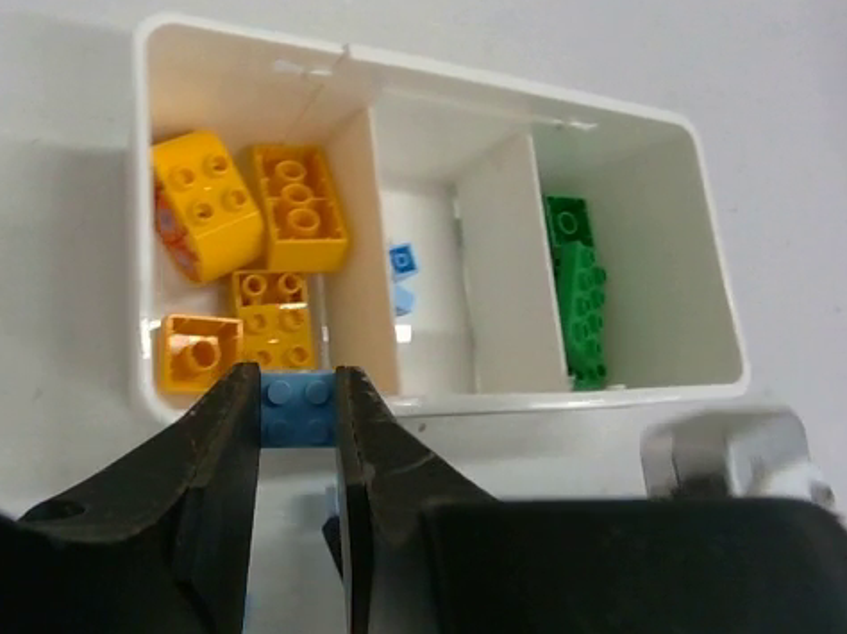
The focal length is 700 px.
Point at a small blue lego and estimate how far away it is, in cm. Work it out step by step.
Pixel: (299, 409)
Opposite edges: (298, 372), (298, 447)
Apparent size = 447 - 372 = 75 px
Physical size: about 1.6 cm
Distance from the camera = focal length * physical size / apparent size = 700 * 1.6 / 75 = 14.9 cm
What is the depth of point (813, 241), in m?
0.543
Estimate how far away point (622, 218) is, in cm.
38.1
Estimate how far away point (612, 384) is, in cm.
38.2
